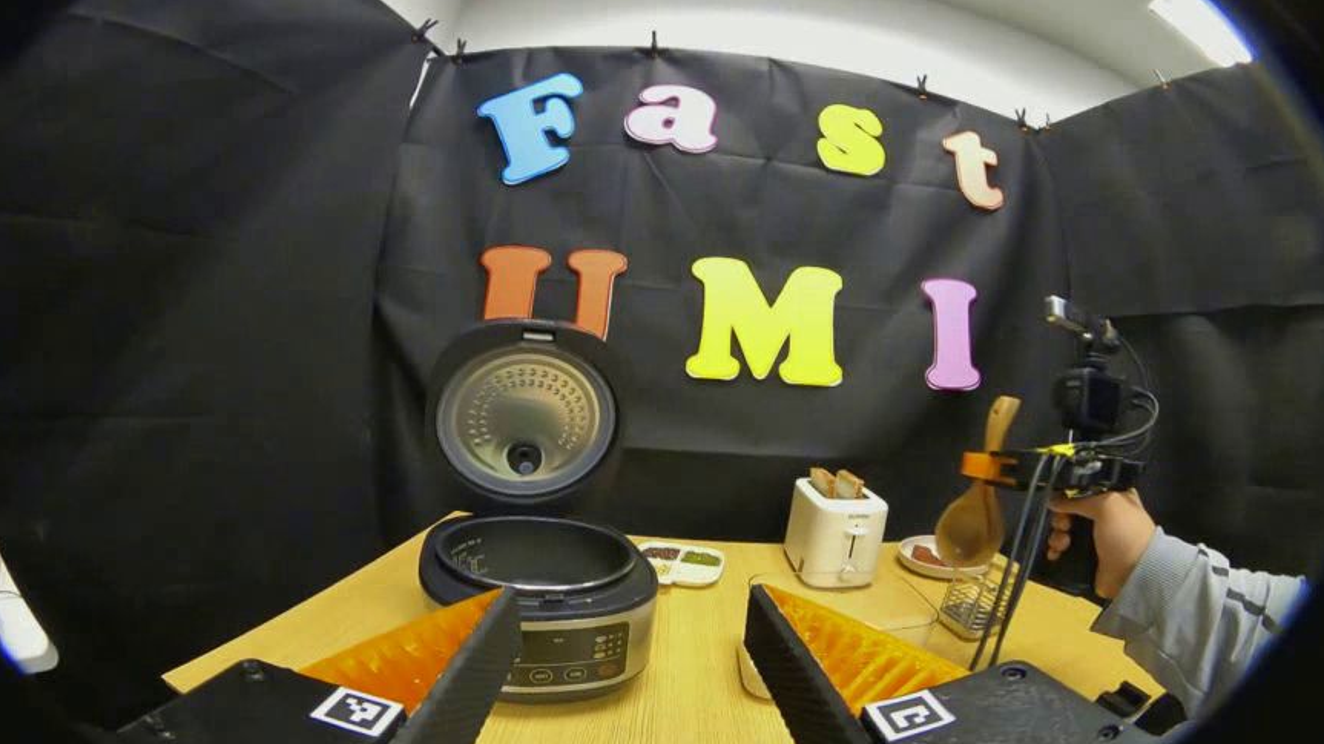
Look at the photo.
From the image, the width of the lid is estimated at 21.2 cm.
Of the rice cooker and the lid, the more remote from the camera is the lid.
